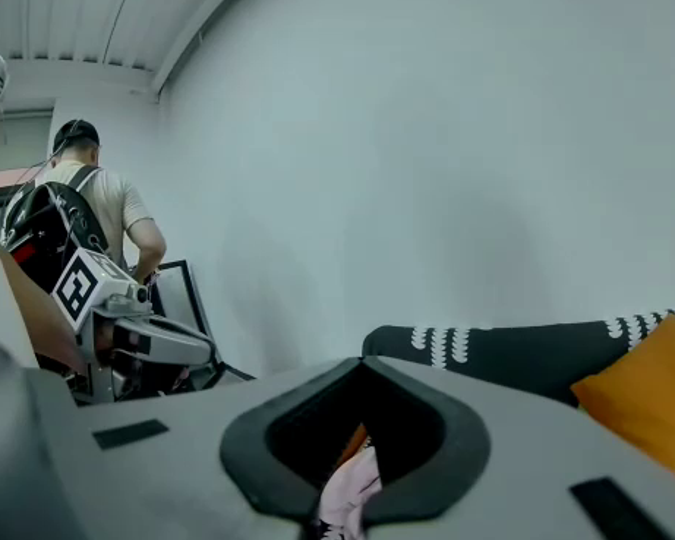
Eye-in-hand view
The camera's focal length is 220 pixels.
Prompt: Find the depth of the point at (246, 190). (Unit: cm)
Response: 89.7 cm

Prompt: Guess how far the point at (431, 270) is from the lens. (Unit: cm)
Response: 58.3 cm

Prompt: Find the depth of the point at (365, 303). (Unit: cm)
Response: 72.4 cm

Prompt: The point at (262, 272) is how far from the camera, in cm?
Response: 95.6 cm

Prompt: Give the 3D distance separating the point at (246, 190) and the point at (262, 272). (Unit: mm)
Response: 365 mm

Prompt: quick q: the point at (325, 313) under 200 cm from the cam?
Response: yes

